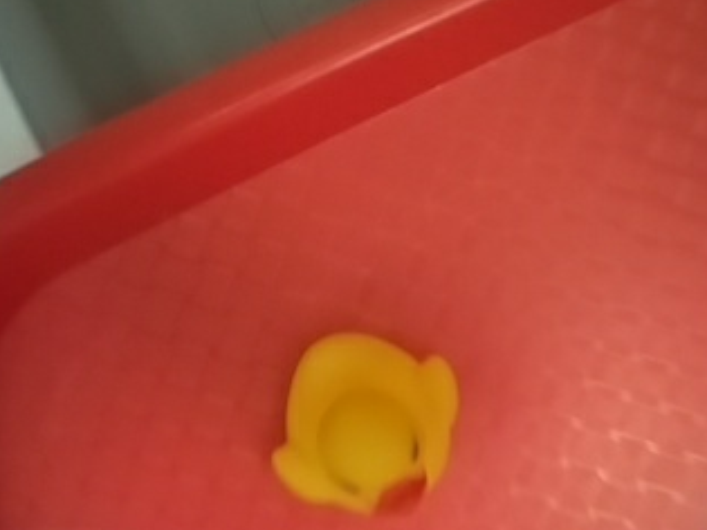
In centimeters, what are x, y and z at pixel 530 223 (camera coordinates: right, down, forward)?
(3.6, -0.9, 14.9)

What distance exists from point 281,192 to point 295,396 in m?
0.042

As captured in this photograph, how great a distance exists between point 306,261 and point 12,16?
82 millimetres

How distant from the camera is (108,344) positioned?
0.490 ft

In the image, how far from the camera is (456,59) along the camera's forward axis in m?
0.150

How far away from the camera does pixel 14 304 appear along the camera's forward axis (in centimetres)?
14.9

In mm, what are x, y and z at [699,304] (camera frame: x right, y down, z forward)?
(71, 8, 146)

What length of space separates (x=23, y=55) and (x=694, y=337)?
15.2 centimetres

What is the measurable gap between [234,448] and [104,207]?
0.052m

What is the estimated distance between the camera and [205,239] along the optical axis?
0.151 m

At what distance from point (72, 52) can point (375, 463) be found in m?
0.109

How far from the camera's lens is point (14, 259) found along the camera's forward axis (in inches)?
5.66

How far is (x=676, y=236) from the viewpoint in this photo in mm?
147

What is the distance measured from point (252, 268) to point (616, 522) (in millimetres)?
89

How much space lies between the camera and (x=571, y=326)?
0.146 m

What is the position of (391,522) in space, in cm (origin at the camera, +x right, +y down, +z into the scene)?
(0.7, 5.0, 14.3)

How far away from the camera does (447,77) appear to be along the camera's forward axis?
152mm

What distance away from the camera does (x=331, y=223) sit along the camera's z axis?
0.494 ft
